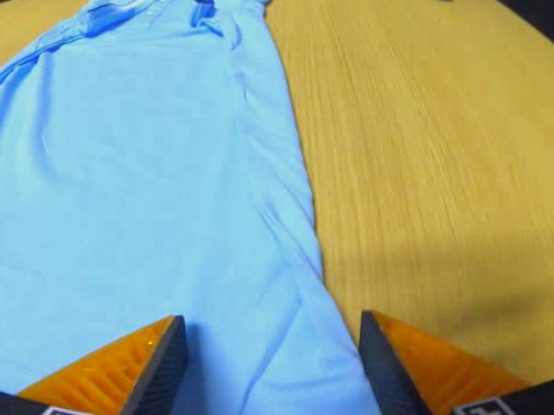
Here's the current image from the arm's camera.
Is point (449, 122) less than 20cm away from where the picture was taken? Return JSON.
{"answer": false}
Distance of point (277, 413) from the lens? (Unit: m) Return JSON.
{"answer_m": 0.132}
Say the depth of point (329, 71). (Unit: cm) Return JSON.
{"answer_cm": 28.8}
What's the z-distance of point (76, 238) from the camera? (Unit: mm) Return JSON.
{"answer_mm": 183}
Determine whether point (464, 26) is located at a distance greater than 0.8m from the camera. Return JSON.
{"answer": false}
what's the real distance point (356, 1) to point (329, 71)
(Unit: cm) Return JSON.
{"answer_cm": 22.7}
